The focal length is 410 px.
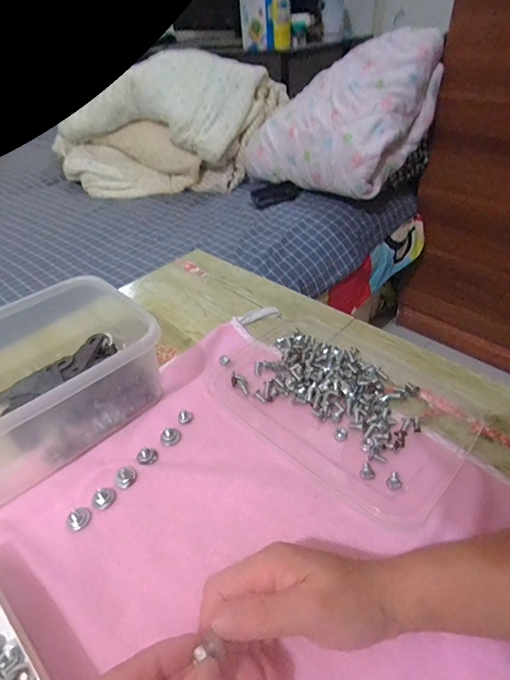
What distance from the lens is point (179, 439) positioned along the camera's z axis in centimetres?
37.2

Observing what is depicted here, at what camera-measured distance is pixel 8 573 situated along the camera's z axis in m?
0.288

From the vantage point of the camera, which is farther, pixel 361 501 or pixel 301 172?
pixel 301 172

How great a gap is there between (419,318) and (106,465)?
5.798 feet

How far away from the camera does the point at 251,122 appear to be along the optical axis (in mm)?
1065

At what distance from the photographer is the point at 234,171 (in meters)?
1.117

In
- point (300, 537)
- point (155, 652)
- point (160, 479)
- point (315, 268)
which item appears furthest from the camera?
point (315, 268)

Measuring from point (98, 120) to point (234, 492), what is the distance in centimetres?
114.0

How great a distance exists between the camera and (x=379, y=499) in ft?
1.038

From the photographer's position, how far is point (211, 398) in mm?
405

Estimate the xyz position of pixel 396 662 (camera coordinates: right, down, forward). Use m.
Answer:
(0.085, 0.194, 0.245)

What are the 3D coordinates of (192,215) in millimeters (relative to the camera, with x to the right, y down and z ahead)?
(-160, -317, 1035)

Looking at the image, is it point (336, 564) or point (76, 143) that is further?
point (76, 143)

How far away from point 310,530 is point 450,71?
721 mm

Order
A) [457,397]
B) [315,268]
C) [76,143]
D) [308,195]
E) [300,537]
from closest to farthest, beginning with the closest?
[300,537] < [457,397] < [315,268] < [308,195] < [76,143]

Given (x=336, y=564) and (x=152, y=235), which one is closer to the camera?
(x=336, y=564)

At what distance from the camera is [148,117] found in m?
1.058

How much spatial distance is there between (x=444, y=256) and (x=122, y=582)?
1.413 metres

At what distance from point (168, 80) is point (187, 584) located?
1100 mm

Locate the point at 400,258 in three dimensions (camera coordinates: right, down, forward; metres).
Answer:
(0.476, -0.266, 1.333)

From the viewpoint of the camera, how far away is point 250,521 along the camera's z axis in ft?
1.019

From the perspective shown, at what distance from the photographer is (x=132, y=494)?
1.100 feet

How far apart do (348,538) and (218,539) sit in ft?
0.313
